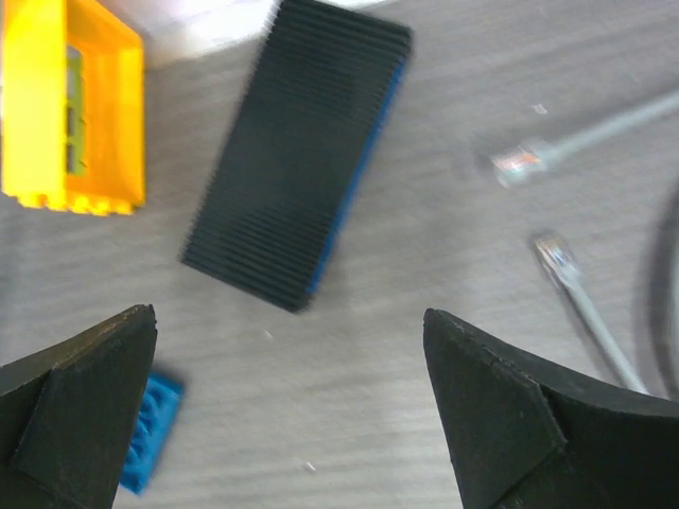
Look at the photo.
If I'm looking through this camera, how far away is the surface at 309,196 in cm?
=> 21.4 centimetres.
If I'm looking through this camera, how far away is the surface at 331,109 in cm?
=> 21.2 centimetres.
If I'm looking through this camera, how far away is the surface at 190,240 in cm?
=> 21.7 centimetres.
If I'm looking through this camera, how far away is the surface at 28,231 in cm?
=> 25.7 centimetres.
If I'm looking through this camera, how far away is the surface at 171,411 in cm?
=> 23.8 centimetres.
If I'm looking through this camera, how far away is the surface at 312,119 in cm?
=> 21.4 centimetres.
